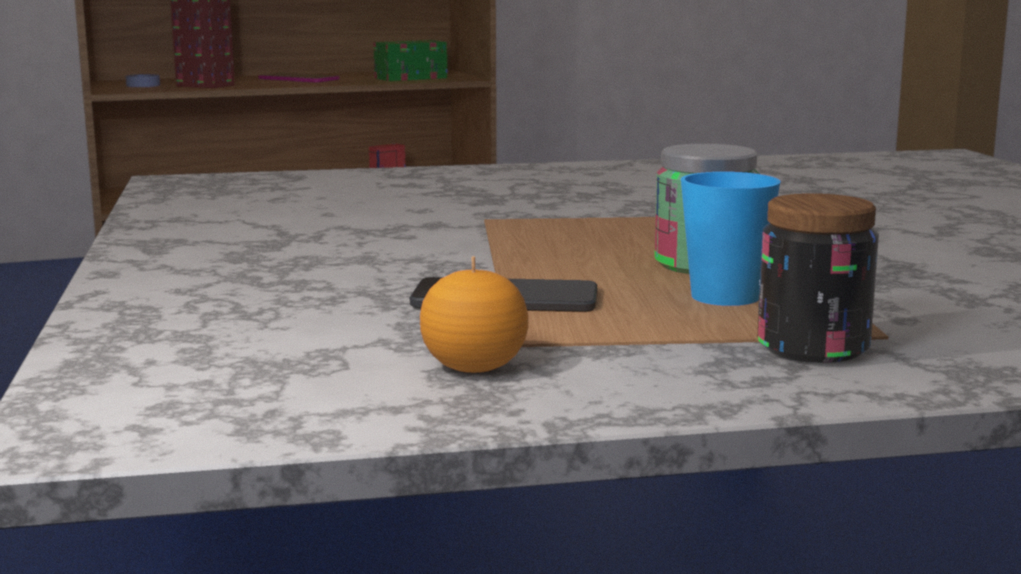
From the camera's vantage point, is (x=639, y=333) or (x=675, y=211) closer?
(x=639, y=333)

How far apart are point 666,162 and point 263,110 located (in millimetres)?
1770

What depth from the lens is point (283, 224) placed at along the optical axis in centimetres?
128.4

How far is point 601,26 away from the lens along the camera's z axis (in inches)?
172.68

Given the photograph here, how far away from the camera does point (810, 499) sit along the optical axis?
7.245ft

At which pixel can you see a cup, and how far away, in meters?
(726,233), 0.953 meters

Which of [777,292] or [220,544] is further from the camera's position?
[220,544]

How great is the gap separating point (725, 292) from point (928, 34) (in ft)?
9.851

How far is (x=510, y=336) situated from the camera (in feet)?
2.634

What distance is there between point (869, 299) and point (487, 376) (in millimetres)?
257

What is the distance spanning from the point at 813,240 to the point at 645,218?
1.608 ft

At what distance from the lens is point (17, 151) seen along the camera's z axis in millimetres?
3860

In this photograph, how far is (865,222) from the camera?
81.9 centimetres

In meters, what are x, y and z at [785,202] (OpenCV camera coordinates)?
(0.184, -0.057, 0.844)

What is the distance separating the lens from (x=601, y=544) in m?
2.040

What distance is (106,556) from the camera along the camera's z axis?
200.3 centimetres

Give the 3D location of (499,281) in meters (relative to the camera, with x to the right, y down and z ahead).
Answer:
(-0.007, -0.004, 0.812)

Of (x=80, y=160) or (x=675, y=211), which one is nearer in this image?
(x=675, y=211)
